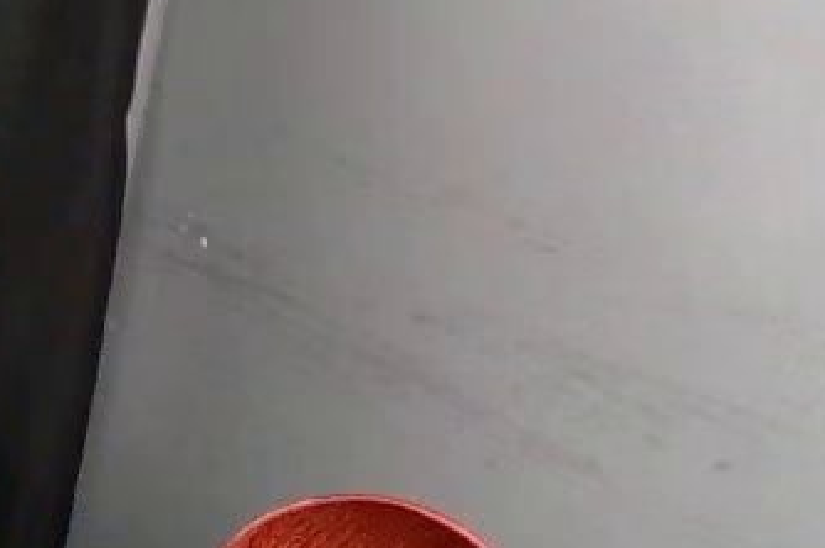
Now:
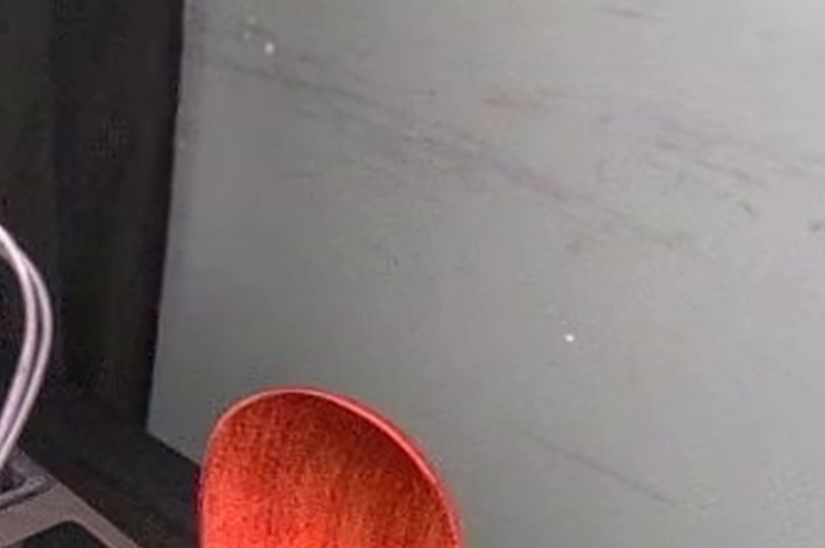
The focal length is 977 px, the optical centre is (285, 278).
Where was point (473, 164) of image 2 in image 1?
[396, 375]
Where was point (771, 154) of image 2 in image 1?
[678, 393]
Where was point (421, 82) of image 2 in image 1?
[349, 292]
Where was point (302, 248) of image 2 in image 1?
[225, 441]
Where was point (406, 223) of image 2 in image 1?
[329, 426]
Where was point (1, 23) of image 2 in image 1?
out of view
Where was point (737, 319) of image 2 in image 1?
out of view
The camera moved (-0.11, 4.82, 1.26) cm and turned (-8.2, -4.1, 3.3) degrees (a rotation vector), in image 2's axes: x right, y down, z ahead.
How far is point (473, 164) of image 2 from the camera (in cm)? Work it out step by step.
Same point in image 1: (396, 375)
Lens distortion: small
Without the rotation = (396, 375) rotated by (8.2, 4.1, -3.3) degrees = (469, 227)
Parallax in y = 227 - 164 = 63 px
Pixels from centre = 227 - 278 = -51 px
Depth = (focal length * move down - pixels from centre * move ahead) / parallax = (977 * 4.82 - (-51) * 1.26) / 63 = (4709.14 - (-64.26)) / 63 = 4773.4 / 63 = 75.8 cm
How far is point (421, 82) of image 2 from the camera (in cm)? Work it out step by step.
Same point in image 1: (349, 292)
Lens distortion: small
Without the rotation = (349, 292) rotated by (8.2, 4.1, -3.3) degrees = (417, 145)
Parallax in y = 145 - 82 = 63 px
Pixels from centre = 145 - 278 = -133 px
Depth = (focal length * move down - pixels from centre * move ahead) / parallax = (977 * 4.82 - (-133) * 1.26) / 63 = (4709.14 - (-167.58)) / 63 = 4876.72 / 63 = 77.4 cm
